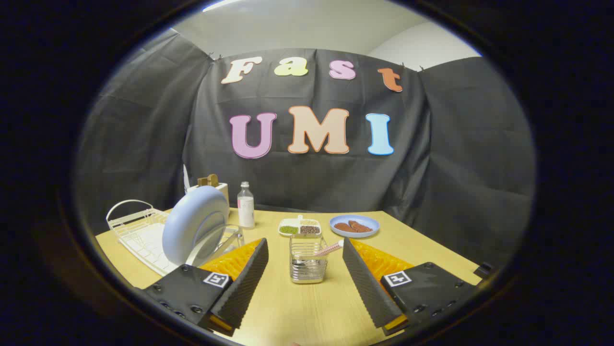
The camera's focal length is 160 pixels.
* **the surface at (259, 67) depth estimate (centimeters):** 80.4
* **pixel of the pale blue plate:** (194, 223)
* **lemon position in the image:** Not in the image
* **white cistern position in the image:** No white cistern in view
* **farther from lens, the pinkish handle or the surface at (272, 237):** surface at (272, 237)
